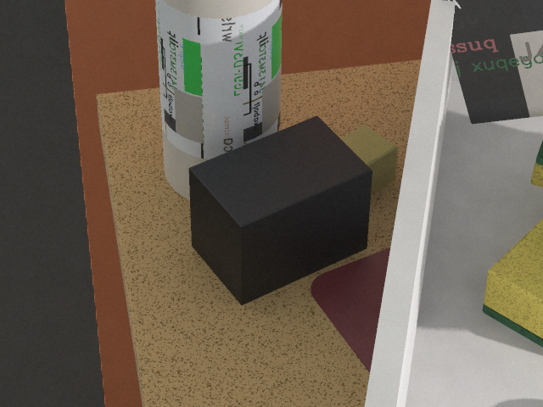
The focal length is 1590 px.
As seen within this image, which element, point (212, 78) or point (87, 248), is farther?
point (87, 248)

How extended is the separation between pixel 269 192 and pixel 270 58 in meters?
0.085

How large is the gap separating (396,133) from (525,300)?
0.646 feet

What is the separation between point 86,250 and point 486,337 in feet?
3.304

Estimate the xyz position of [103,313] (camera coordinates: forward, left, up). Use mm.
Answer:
(1527, 161, -105)

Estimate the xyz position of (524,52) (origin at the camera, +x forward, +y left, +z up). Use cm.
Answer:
(91.8, -14.6, 8.7)

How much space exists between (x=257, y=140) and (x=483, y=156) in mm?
173

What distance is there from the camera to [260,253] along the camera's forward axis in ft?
3.080

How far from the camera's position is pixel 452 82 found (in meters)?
1.111

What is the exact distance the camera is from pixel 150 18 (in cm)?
129.8

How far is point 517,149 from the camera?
1.061 m

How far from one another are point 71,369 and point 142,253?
0.788m

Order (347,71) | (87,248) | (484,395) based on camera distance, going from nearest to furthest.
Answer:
(484,395), (347,71), (87,248)

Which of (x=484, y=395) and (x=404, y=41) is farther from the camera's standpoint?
(x=404, y=41)

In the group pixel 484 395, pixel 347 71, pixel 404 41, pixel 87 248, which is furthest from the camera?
pixel 87 248

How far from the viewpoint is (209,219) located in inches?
37.50

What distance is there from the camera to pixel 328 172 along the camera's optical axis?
3.108 ft

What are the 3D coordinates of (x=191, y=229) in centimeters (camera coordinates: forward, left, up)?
(98.5, 5.0, -1.6)

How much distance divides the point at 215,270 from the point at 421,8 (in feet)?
1.474

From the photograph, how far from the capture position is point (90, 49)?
130.9 centimetres

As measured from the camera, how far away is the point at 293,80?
1117 millimetres

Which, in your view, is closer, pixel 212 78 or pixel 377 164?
pixel 212 78

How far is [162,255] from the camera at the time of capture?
3.250 ft
